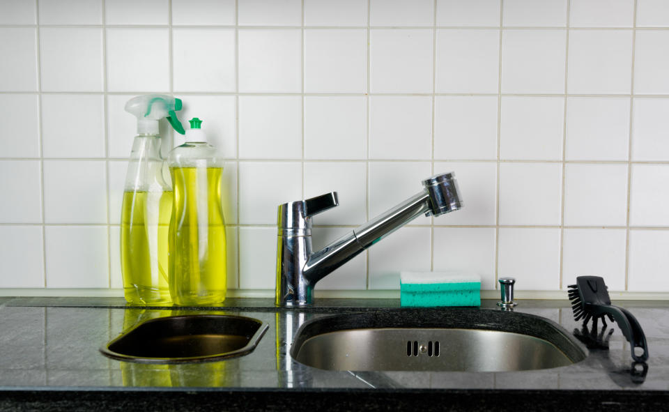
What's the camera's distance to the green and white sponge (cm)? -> 101.6 cm.
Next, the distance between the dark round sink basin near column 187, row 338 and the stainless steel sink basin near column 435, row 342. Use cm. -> 32.0 cm.
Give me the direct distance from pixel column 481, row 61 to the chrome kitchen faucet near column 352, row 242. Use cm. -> 31.6 cm.
